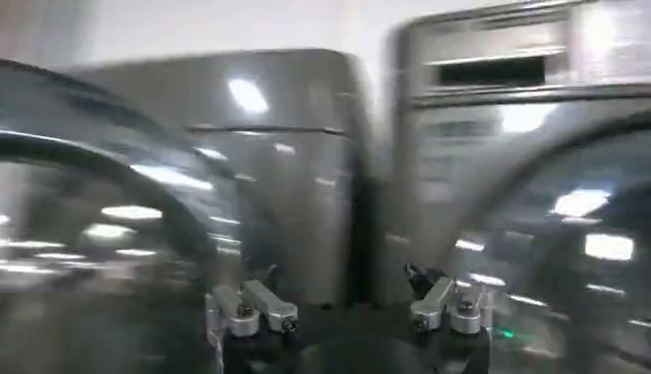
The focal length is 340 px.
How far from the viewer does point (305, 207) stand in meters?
0.534

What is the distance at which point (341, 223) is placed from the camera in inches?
20.73

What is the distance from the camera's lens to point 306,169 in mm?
540

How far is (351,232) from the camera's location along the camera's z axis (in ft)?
1.735
